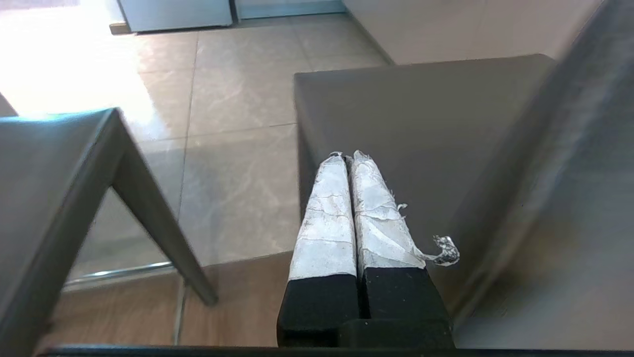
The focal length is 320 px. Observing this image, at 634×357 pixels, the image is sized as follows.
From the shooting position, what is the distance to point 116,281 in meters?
0.868

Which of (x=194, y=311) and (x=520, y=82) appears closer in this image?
(x=520, y=82)

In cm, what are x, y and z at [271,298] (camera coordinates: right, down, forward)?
(-12.4, 31.0, 85.1)

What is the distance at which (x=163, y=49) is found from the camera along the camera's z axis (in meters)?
1.910

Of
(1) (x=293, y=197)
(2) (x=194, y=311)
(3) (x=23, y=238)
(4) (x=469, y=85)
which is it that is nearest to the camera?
(3) (x=23, y=238)

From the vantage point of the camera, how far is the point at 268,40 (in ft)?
6.676

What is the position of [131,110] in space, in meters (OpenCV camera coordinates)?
(-0.858, -0.327, 1.459)

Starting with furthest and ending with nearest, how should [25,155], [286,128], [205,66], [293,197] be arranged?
[205,66], [286,128], [293,197], [25,155]

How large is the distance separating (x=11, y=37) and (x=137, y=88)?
1.170 meters

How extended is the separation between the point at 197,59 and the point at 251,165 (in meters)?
0.996

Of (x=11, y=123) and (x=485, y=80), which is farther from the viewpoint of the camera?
(x=485, y=80)

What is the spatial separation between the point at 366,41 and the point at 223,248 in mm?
1647

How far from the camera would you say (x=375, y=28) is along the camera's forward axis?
5.485ft

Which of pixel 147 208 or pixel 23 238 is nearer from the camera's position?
pixel 23 238

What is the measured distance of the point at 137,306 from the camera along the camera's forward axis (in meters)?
0.819

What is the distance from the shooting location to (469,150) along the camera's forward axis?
365 millimetres

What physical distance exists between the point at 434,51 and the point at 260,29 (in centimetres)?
138.8

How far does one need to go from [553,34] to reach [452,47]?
387mm

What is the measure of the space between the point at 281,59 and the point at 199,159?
2.980 feet

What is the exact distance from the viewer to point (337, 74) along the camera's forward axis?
493 mm

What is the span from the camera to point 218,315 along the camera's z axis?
81.3cm

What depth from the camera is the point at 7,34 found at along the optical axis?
2022mm

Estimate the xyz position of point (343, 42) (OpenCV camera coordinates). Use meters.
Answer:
(0.159, -0.877, 2.023)
